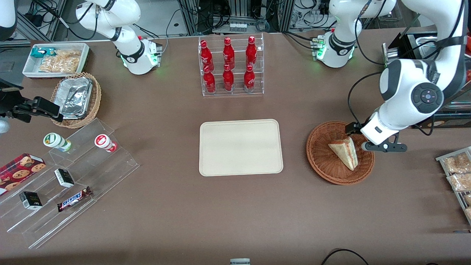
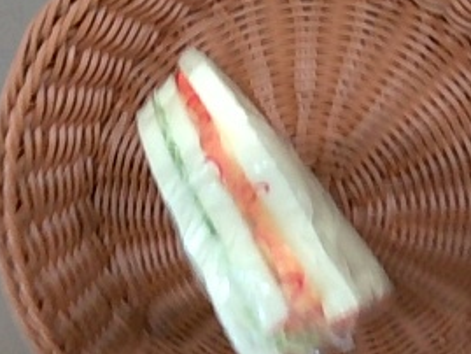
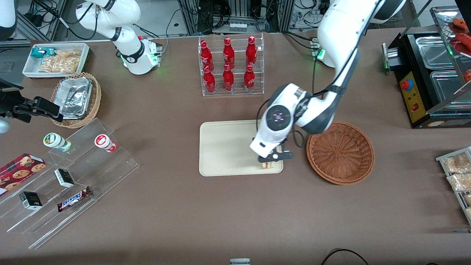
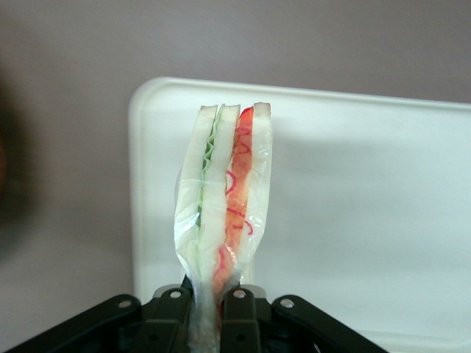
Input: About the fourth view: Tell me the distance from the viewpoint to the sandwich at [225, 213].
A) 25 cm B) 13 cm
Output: B
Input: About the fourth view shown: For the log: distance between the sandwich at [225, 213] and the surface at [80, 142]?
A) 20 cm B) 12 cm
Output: A
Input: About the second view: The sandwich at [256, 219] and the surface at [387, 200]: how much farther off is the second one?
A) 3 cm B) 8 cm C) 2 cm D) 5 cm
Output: B
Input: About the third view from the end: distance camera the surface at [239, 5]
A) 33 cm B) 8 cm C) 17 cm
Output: A
